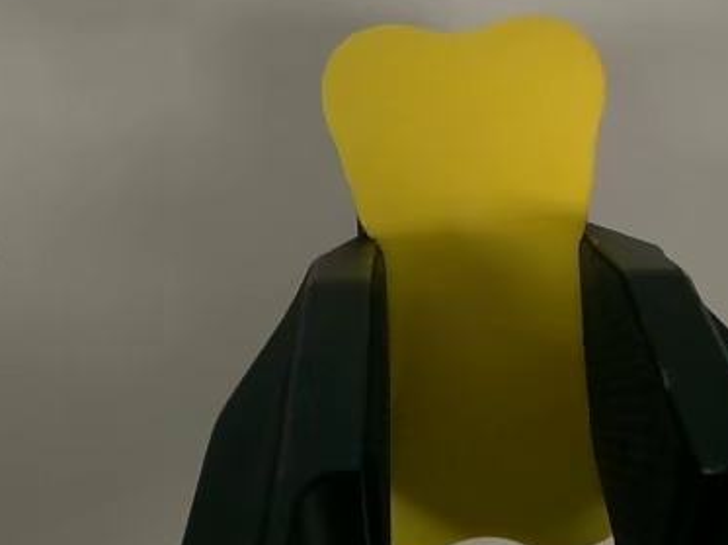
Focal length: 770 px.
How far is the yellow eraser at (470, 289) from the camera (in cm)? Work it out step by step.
Actual size ≈ 6.0 cm
Edges: (461, 32), (479, 535)
Size in pixels = √((479 - 461)² + (535 - 32)²) = 503 px
Distance = focal length · actual size / size in pixels = 770 · 6.0 / 503 = 9.2 cm
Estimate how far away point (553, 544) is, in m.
0.086
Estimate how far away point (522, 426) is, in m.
0.088
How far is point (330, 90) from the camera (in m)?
0.098
